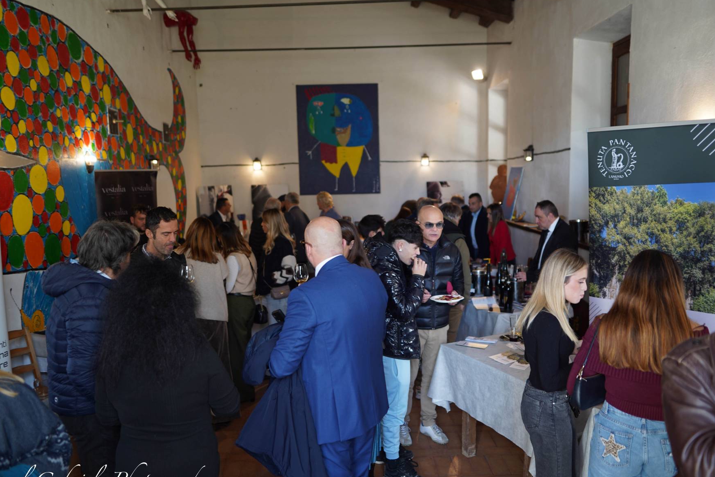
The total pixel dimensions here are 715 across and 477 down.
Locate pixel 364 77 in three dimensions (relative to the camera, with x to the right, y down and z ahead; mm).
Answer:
(147, -3334, 11162)

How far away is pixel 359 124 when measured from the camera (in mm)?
11254

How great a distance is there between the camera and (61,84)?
204 inches

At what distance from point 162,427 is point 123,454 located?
0.21m

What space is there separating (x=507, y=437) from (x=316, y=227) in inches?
70.9

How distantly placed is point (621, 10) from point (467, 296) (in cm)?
328

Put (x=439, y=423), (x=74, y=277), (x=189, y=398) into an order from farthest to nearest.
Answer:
(x=439, y=423) > (x=74, y=277) > (x=189, y=398)

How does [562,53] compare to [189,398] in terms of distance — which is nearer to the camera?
[189,398]

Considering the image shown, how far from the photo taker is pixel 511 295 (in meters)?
4.70

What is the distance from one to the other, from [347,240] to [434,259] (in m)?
0.86

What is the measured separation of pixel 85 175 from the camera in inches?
220

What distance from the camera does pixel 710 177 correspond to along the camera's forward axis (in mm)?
3350

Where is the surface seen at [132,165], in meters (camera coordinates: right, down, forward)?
(-2.99, -0.96, 7.06)

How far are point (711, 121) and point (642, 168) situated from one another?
48 cm

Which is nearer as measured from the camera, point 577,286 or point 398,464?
point 577,286

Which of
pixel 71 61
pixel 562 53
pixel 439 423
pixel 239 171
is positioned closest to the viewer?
pixel 439 423

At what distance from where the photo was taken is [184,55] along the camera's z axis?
10.1m

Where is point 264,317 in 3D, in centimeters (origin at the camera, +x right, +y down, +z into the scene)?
(-79, 67, 452)

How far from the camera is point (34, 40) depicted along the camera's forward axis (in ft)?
15.3

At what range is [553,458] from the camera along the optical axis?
95.7 inches

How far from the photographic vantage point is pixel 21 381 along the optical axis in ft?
5.52

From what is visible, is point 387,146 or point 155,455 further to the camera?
point 387,146

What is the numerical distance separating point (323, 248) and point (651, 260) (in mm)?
1314
